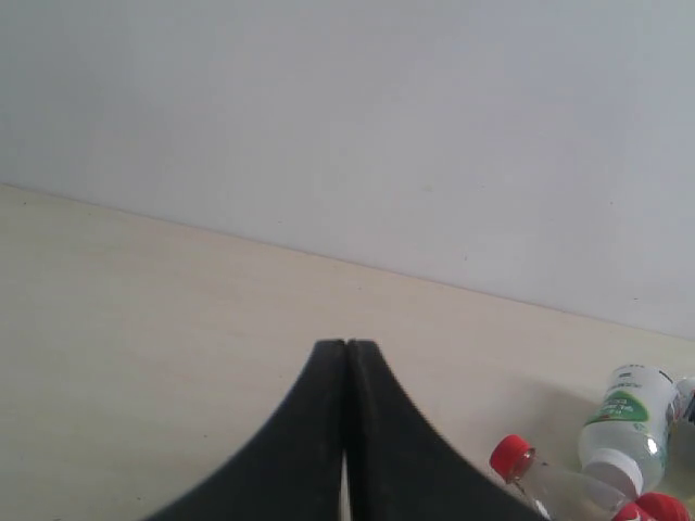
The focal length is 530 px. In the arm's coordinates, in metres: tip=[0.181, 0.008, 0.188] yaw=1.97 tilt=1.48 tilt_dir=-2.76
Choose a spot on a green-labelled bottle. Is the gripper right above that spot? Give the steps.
Green-labelled bottle: pixel (623, 430)
Spot straight below the gripper: below the picture
Error right in the picture ≈ 0.265 m
Error up in the picture ≈ 0.218 m
Picture right, in the arm's axes = (cos(yaw), sin(yaw)) = (cos(1.97), sin(1.97)) = (-0.389, 0.921)
Picture up, in the arm's axes = (-sin(yaw), cos(yaw)) = (-0.921, -0.389)
Move = error right × picture right + error up × picture up = 0.265 × (-0.389, 0.921) + 0.218 × (-0.921, -0.389) = (-0.304, 0.159) m
Goal = tip + move = (0.181, 0.008) + (-0.304, 0.159) = (-0.123, 0.167) m
Length of the move = √((-0.304)² + 0.159²) = 0.343 m
Lined up (within 0.02 m)? 0.343 ≥ 0.02, so no
